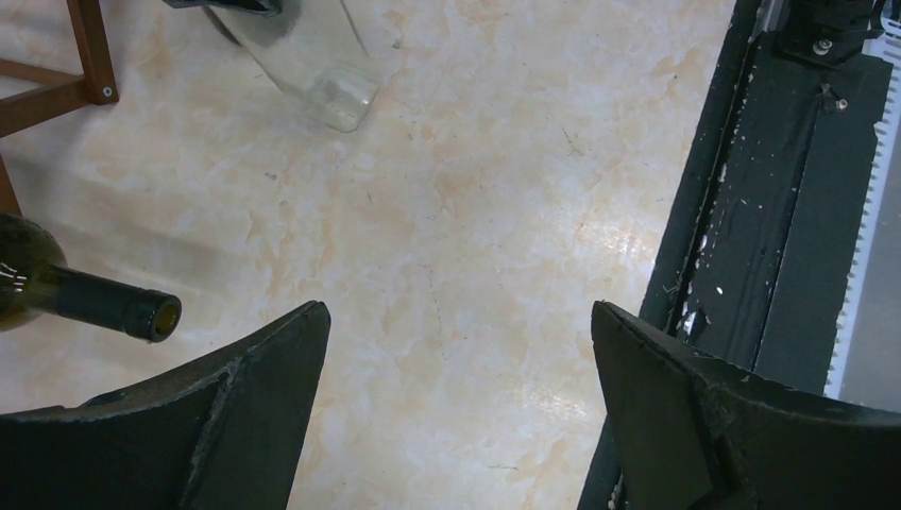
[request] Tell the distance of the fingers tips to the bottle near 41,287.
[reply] Roughly 10.4 inches.
